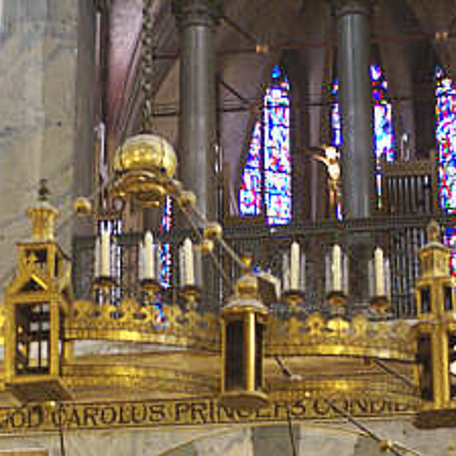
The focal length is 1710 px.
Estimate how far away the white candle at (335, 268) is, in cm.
592.2
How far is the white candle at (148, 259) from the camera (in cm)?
585.2
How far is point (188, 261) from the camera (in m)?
5.770
